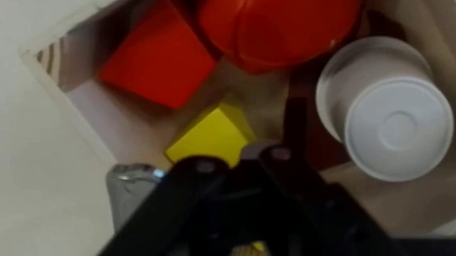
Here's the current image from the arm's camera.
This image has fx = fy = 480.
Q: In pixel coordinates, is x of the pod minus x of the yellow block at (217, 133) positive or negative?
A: Positive
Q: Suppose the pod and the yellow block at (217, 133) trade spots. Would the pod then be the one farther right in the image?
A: No
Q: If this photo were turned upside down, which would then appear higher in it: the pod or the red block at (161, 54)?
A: The pod
